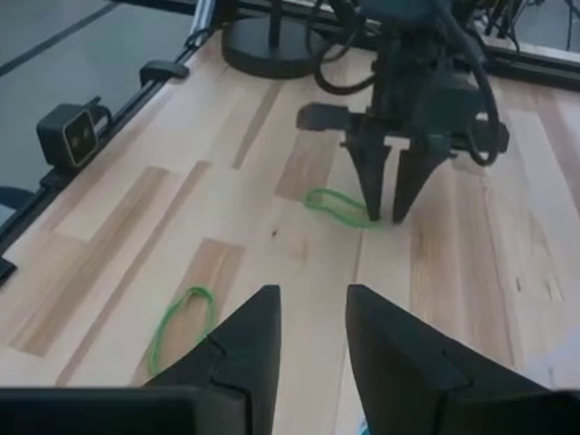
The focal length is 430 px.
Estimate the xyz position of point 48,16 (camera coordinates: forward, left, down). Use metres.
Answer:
(2.790, 1.594, -1.326)

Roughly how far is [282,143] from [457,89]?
0.21 meters

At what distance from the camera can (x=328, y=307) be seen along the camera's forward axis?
334mm

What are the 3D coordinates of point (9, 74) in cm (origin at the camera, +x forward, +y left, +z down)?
(221.6, 147.8, -75.3)

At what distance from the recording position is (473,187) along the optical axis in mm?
472

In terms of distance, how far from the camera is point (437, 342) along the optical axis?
7.4 cm

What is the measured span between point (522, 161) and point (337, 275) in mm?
310

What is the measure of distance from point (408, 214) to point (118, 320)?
0.28 meters

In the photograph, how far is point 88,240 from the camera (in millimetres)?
350

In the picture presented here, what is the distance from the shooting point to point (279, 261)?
361 millimetres

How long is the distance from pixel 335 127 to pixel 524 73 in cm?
48.9

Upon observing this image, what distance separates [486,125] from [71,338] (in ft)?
1.21

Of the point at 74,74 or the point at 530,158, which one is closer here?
the point at 530,158

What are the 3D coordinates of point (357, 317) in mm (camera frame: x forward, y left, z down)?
(94, -15, 22)

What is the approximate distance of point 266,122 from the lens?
1.690 ft

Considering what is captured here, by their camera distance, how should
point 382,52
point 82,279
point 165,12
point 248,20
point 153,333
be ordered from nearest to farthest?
point 153,333, point 82,279, point 382,52, point 248,20, point 165,12

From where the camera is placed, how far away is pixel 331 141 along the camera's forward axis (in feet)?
1.65

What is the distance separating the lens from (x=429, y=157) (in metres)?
0.39

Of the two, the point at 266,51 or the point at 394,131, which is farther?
the point at 266,51

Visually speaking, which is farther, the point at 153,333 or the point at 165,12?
the point at 165,12

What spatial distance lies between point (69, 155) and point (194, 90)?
20.9cm

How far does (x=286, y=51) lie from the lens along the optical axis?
613mm

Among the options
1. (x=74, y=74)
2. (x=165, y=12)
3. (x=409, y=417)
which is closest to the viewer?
(x=409, y=417)
